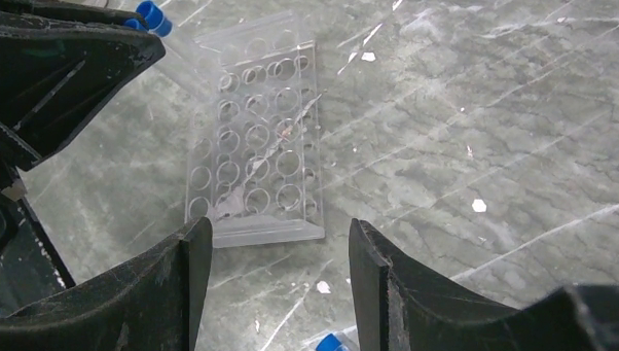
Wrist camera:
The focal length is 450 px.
> For the surface at (370, 22) and the surface at (609, 75), how much farther from the camera is the first (cm)?
~5.8 centimeters
> For the surface at (300, 321) and the surface at (390, 259), how much farther from the camera is the first (cm)?
~14.4 centimeters
> what's the real distance the surface at (390, 259) to the surface at (300, 321)
(Unit: cm)
~15.9 centimeters
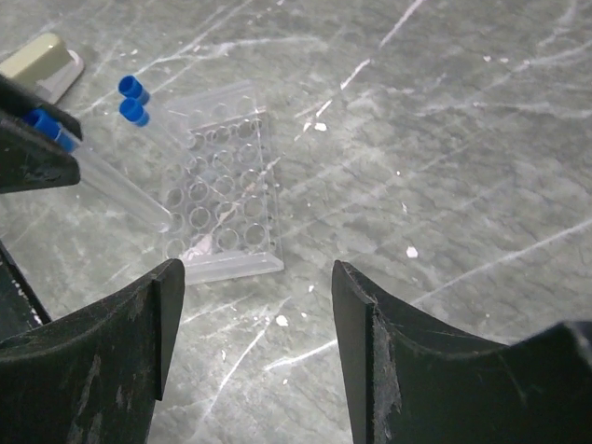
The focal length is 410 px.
> For the surface at (552, 57) and the surface at (171, 339), how much farther from the camera is the first (cm)?
~13.3 centimeters
> what's the real distance the surface at (153, 300) to the surface at (476, 21)
(Unit: cm)
~29.4 centimeters
